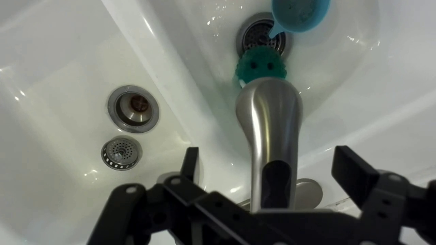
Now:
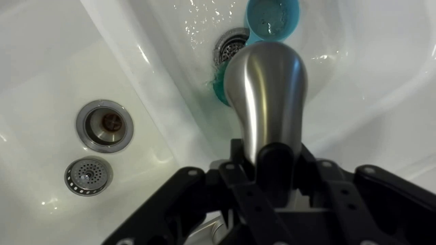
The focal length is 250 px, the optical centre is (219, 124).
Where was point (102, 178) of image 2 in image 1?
[133, 154]
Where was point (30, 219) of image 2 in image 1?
[76, 187]
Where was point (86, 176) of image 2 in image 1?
[118, 154]
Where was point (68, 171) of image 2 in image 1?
[104, 149]
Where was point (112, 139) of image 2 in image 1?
[140, 119]
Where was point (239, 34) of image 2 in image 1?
[264, 19]
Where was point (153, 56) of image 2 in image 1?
[175, 61]
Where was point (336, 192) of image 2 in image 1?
on the gripper
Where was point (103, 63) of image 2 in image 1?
[129, 51]
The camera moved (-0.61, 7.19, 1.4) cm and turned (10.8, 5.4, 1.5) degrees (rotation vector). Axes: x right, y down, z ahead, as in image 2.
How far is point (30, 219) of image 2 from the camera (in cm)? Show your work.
Match in image 1: (76, 187)
Lens distortion: small
Corrected for the turn = (76, 187) rotated by (-10.8, -5.4, -1.5) degrees = (33, 251)
Parallax in y = 251 - 219 = 32 px
Pixels from centre = 251 - 124 = 127 px
Depth = (focal length · move down - pixels from centre · move ahead) / parallax = (250 · 7.19 - 127 · 1.4) / 32 = (1797.5 - 177.8) / 32 = 1619.7 / 32 = 50.6 cm
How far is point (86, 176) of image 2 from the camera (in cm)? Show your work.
Match in image 1: (118, 154)
Lens distortion: small
Corrected for the turn = (118, 154) rotated by (-10.8, -5.4, -1.5) degrees = (86, 209)
Parallax in y = 209 - 176 = 33 px
Pixels from centre = 209 - 124 = 85 px
Depth = (focal length · move down - pixels from centre · move ahead) / parallax = (250 · 7.19 - 85 · 1.4) / 33 = (1797.5 - 119) / 33 = 1678.5 / 33 = 50.9 cm
